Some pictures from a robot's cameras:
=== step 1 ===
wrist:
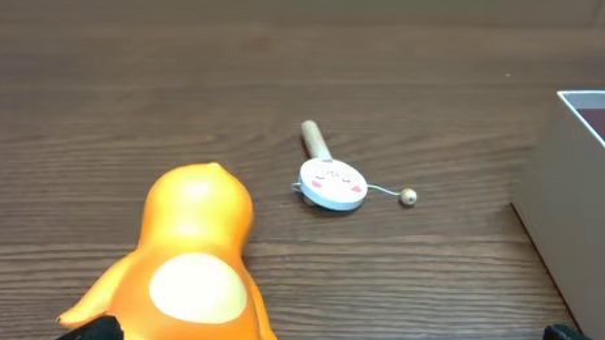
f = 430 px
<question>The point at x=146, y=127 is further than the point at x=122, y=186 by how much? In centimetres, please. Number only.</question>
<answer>5.9</answer>
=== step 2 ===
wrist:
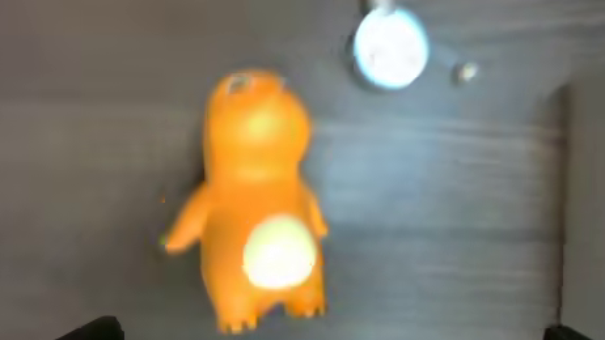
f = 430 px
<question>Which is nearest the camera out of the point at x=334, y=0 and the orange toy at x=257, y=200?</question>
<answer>orange toy at x=257, y=200</answer>
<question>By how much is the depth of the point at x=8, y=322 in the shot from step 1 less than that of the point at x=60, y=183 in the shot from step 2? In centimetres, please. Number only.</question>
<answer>3.8</answer>
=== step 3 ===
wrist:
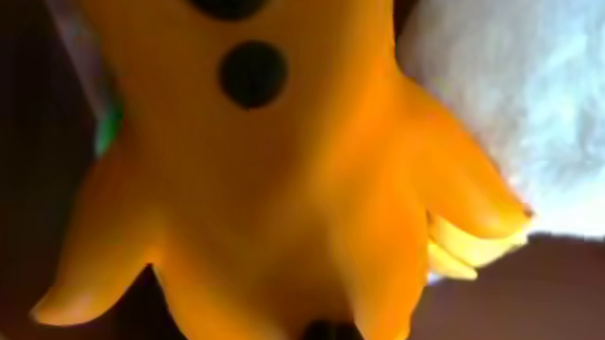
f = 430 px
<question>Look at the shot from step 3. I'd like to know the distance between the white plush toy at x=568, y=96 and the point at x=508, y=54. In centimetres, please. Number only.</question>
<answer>1.6</answer>
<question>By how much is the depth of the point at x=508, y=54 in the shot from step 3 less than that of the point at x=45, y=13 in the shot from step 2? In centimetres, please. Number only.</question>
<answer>19.0</answer>
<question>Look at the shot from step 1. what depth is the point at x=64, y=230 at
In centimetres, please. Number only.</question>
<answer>29.5</answer>
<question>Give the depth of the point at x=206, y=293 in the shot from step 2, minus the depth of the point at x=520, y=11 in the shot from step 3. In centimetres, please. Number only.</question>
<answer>18.9</answer>
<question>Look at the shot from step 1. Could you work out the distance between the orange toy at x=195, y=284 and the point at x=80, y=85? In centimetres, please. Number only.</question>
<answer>35.2</answer>
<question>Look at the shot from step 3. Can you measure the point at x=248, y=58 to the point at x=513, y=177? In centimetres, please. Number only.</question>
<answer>6.7</answer>
